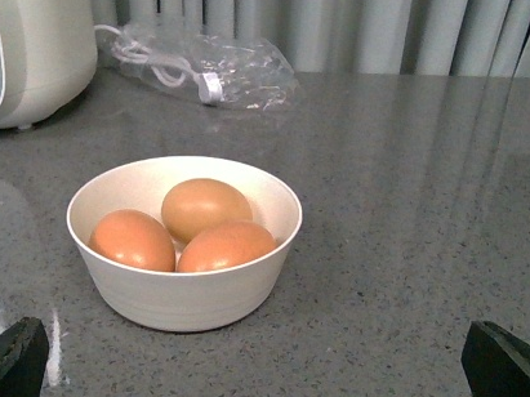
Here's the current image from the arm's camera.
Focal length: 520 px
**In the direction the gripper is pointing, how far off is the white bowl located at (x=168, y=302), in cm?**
About 10.3 cm, forward only.

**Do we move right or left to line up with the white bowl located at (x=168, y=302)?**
That's left.

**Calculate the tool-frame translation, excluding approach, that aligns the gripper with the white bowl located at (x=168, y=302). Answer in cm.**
Move 2.4 cm left and 7.6 cm down.

